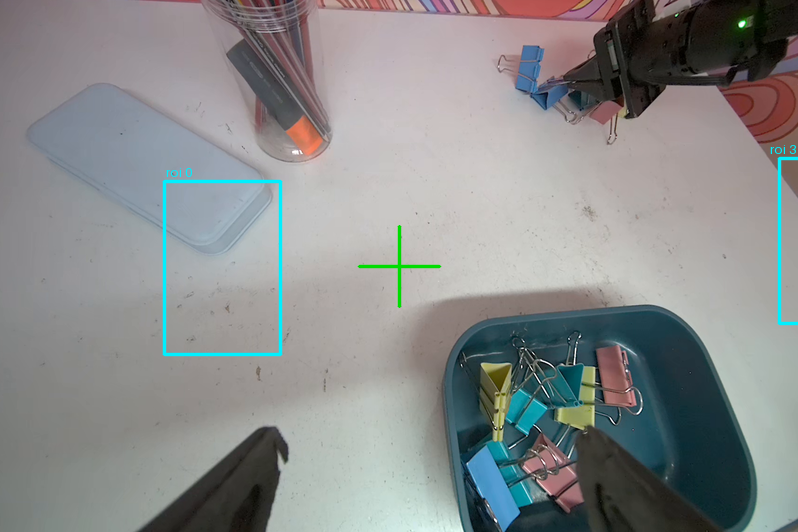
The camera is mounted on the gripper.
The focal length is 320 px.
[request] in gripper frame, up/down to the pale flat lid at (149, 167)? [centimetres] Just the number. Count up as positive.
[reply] 3.5
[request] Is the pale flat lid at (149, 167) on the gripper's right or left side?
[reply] left
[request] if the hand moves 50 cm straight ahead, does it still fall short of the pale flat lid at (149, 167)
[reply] no
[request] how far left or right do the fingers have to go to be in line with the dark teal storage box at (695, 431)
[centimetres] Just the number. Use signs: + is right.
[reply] 24.6
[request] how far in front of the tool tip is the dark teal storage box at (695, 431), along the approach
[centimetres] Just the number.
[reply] 13.1
